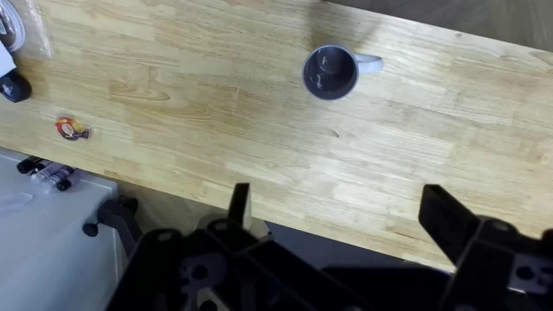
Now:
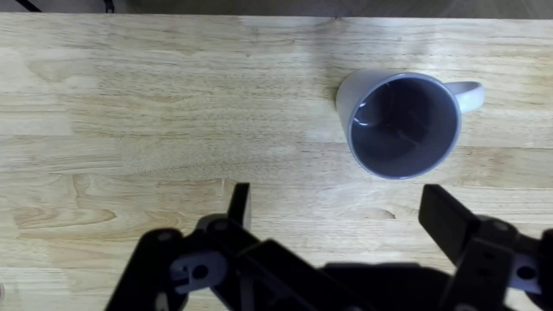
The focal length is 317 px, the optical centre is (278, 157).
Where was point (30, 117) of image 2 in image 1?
[131, 24]
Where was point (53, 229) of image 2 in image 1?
[130, 98]
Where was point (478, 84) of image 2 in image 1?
[380, 59]
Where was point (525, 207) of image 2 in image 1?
[420, 148]
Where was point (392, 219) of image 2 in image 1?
[337, 137]
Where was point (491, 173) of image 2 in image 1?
[402, 121]
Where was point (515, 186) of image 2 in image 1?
[415, 133]
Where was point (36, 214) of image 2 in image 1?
[122, 87]
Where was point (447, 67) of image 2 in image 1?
[385, 46]
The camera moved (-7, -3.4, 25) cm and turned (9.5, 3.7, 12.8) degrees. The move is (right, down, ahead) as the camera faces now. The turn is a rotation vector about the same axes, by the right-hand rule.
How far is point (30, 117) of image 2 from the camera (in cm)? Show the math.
Same point in image 1: (131, 24)
Lens distortion: small
With the camera's turn undone = (131, 24) rotated by (-9.5, -3.7, -12.8) degrees = (93, 115)
Parallax in x = 93 - 30 = 63 px
Pixels from centre = 93 - 278 = -185 px
Depth = (focal length * move right - pixels from centre * move ahead) / parallax = (317 * (-7) - (-185) * 25) / 63 = (-2219 - (-4625)) / 63 = 2406 / 63 = 38.2 cm
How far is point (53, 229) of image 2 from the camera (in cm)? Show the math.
Same point in image 1: (130, 98)
Lens distortion: small
With the camera's turn undone = (130, 98) rotated by (-9.5, -3.7, -12.8) degrees = (102, 187)
Parallax in x = 102 - 53 = 49 px
Pixels from centre = 102 - 278 = -176 px
Depth = (focal length * move right - pixels from centre * move ahead) / parallax = (317 * (-7) - (-176) * 25) / 49 = (-2219 - (-4400)) / 49 = 2181 / 49 = 44.5 cm
